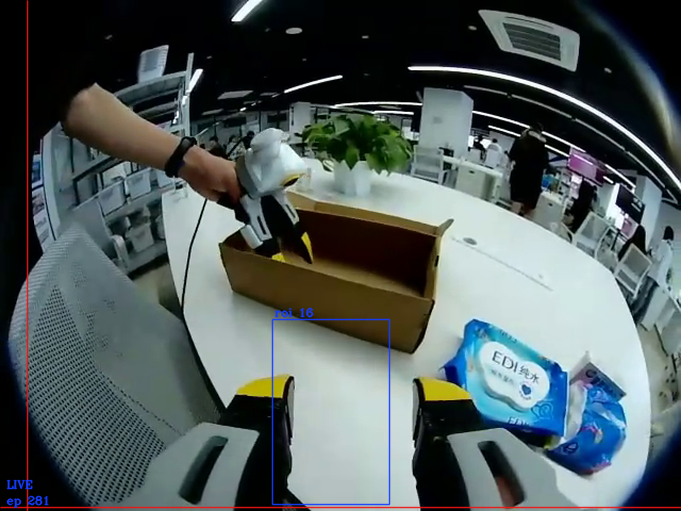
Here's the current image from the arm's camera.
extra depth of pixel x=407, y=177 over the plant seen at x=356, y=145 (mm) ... 545
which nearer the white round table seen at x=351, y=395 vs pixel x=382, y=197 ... white round table seen at x=351, y=395
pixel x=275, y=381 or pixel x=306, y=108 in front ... pixel x=275, y=381
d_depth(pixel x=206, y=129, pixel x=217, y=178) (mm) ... 3818
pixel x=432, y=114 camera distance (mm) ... 4278
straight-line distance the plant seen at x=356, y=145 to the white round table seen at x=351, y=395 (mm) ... 668
